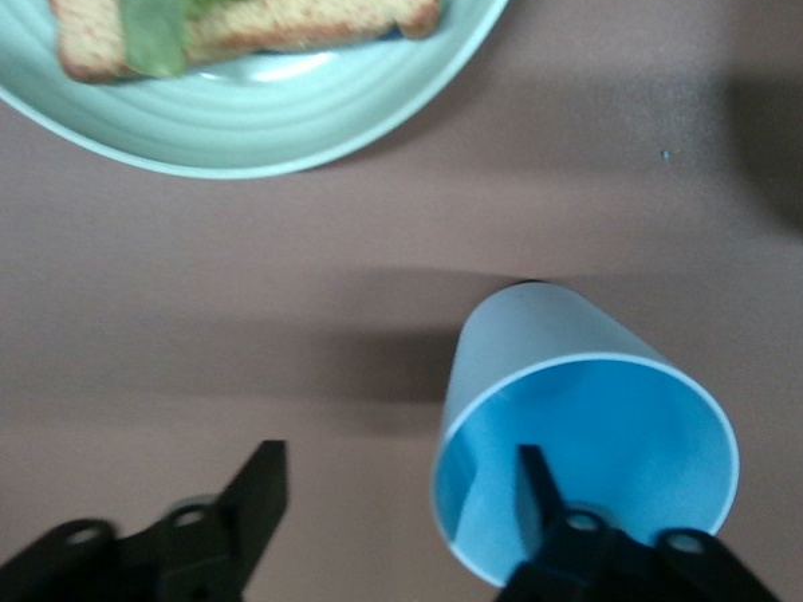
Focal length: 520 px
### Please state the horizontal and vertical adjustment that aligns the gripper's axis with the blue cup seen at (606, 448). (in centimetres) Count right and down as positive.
(+6.9, -0.6)

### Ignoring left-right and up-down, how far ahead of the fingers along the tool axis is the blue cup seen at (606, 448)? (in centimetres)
1.2

